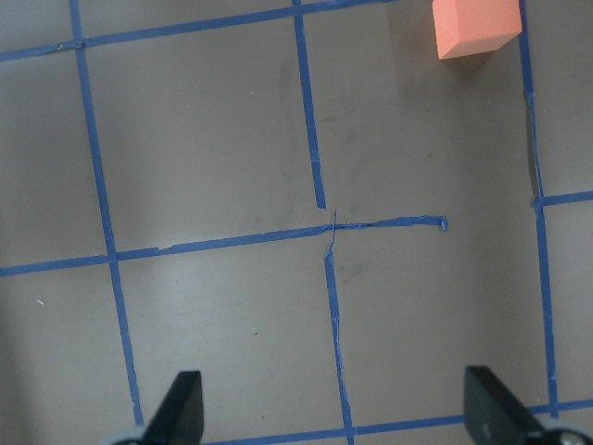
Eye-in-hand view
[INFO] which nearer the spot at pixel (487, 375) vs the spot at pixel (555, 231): spot at pixel (487, 375)
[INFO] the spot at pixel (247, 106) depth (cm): 47.4
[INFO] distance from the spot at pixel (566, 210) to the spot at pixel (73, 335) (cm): 58.2
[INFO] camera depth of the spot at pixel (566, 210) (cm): 47.6
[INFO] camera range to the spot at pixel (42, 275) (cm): 49.9
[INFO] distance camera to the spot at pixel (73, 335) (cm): 50.6
